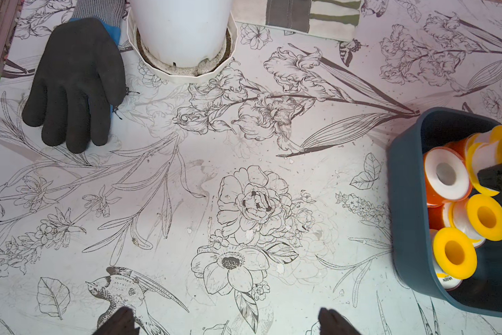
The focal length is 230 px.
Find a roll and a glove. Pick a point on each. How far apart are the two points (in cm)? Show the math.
Roll: at (448, 185), depth ≈ 30.6 cm
Glove: at (78, 82), depth ≈ 30.3 cm
Offset across the image ≈ 50.6 cm
Depth offset = 30.6 - 30.3 = 0.3 cm
Distance = √(offset across the image² + depth offset²) = √(50.6² + 0.3²) = 50.6 cm
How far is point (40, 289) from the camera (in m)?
0.267
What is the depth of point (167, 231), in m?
0.299
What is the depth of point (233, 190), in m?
0.322
